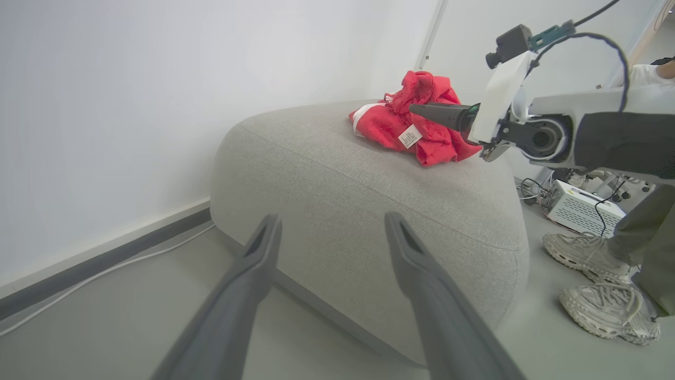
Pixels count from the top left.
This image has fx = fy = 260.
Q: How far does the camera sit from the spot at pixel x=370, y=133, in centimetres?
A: 43.4cm.
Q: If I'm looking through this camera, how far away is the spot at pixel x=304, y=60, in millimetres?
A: It's about 749mm away.
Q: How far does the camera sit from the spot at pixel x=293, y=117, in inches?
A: 19.6in or so.
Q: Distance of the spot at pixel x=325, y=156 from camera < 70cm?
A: Yes.
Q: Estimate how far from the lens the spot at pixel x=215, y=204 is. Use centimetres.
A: The depth is 50.3cm.
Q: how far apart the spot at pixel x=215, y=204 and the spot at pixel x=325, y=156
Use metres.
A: Just about 0.253m.
